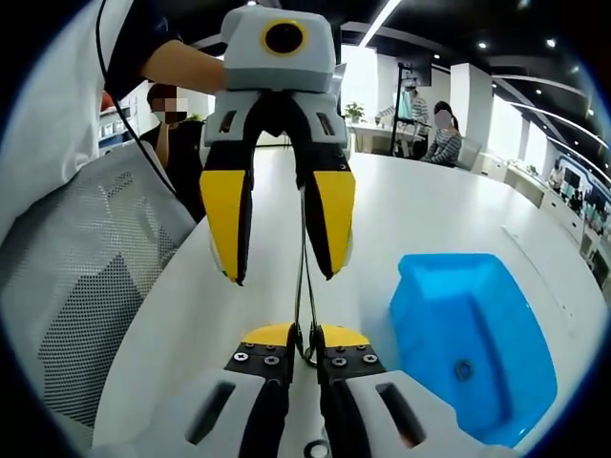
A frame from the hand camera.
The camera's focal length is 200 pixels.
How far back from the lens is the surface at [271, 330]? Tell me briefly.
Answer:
About 9.7 centimeters.
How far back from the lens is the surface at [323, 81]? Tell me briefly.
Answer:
About 11.2 centimeters.
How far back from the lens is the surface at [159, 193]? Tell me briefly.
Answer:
About 22.1 centimeters.
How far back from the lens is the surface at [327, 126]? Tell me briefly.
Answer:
About 10.9 centimeters.
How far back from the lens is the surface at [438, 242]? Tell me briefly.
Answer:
About 23.9 centimeters.
